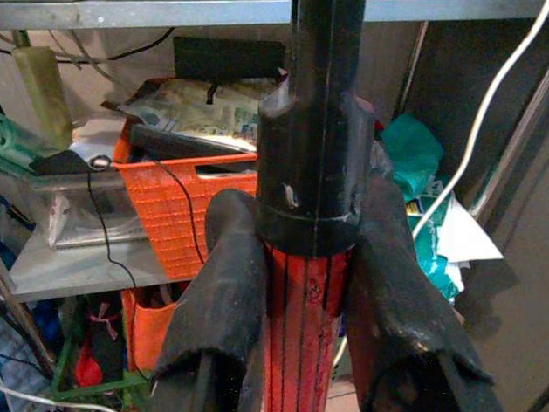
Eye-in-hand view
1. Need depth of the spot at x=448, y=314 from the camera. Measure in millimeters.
61
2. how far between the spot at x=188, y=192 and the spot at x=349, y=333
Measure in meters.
0.373
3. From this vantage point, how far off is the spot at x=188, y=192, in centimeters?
43.0
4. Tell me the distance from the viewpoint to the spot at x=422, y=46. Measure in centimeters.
79.0
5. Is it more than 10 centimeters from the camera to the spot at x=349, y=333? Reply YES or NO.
NO
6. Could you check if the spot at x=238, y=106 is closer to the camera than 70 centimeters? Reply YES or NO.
YES
